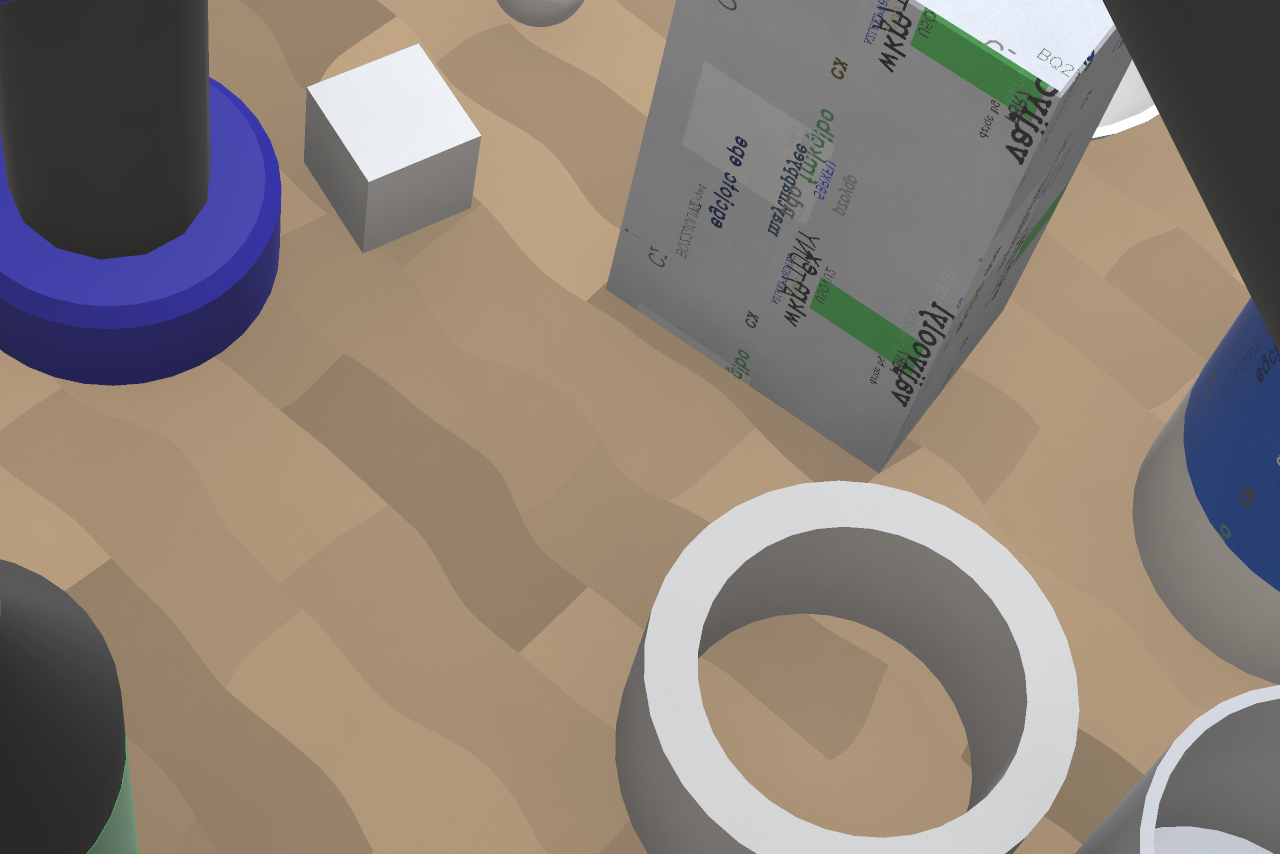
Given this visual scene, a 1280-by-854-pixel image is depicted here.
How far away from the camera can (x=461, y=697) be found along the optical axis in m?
0.582

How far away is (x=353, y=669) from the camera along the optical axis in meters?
0.582

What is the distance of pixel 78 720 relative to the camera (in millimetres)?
418

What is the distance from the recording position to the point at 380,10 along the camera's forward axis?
0.680 m

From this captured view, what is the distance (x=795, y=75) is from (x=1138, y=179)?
0.619 ft

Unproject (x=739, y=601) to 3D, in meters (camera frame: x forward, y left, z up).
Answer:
(0.583, -0.024, -0.042)

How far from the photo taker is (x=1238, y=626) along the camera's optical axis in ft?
1.979

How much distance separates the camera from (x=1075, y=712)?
550 mm

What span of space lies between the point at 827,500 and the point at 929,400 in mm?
73

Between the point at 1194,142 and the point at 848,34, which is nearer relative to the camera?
the point at 1194,142

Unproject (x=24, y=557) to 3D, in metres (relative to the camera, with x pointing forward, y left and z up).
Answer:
(0.584, 0.148, -0.031)

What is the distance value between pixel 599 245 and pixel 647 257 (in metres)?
0.033

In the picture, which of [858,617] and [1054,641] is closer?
[1054,641]

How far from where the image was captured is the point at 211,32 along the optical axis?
66.8 centimetres

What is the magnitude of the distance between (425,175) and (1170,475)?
0.204 m

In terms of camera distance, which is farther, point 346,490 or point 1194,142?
point 346,490

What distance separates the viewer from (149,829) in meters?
0.555

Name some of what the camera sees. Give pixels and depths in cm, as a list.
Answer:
- cube (390, 147): 61.8 cm
